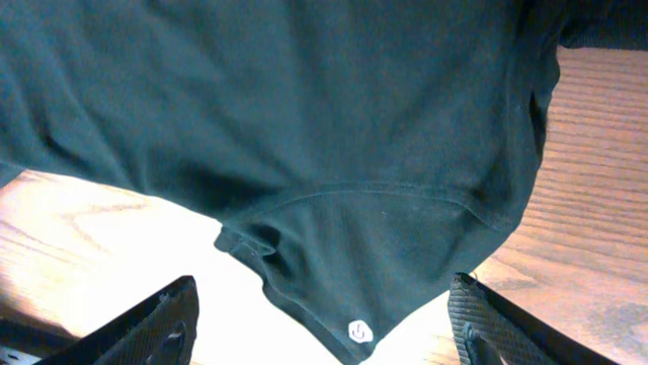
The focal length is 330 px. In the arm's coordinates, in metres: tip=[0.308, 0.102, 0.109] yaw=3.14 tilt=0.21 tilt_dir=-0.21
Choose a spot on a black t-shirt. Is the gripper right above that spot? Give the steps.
Black t-shirt: pixel (331, 121)
Spot straight below the gripper: (362, 166)
Error right in the image ≈ -0.020 m
Error up in the image ≈ 0.026 m
Image right, in the arm's axes = (cos(yaw), sin(yaw)) = (cos(3.14), sin(3.14)) = (-1.000, 0.002)
Image up, in the arm's axes = (-sin(yaw), cos(yaw)) = (-0.002, -1.000)
Move = error right × image right + error up × image up = -0.020 × (-1.000, 0.002) + 0.026 × (-0.002, -1.000) = (0.020, -0.026) m
Target = tip + move = (0.308, 0.102) + (0.020, -0.026) = (0.328, 0.076) m
Length of the move = √(0.020² + (-0.026)²) = 0.033 m
Lined up (within 0.02 m)? 0.033 ≥ 0.02, so no
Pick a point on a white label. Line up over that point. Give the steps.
White label: pixel (360, 334)
Spot straight below the gripper: (362, 166)
Error right in the image ≈ 0.006 m
Error up in the image ≈ -0.138 m
Image right, in the arm's axes = (cos(yaw), sin(yaw)) = (cos(3.14), sin(3.14)) = (-1.000, 0.002)
Image up, in the arm's axes = (-sin(yaw), cos(yaw)) = (-0.002, -1.000)
Move = error right × image right + error up × image up = 0.006 × (-1.000, 0.002) + (-0.138) × (-0.002, -1.000) = (-0.006, 0.138) m
Target = tip + move = (0.308, 0.102) + (-0.006, 0.138) = (0.302, 0.240) m
Length of the move = √((-0.006)² + 0.138²) = 0.138 m
Lined up already (within 0.02 m)? 0.138 ≥ 0.02, so no
